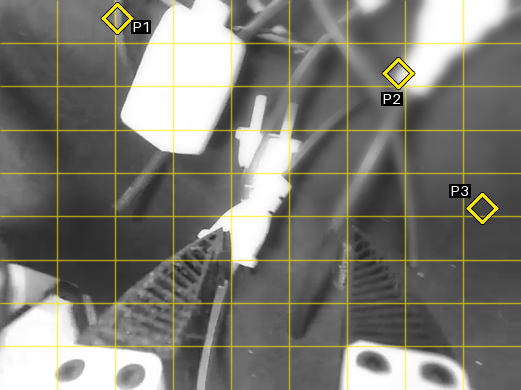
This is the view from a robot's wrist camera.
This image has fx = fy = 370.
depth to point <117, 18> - 156 mm
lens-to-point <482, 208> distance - 150 mm
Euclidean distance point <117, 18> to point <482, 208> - 170 mm
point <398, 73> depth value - 140 mm
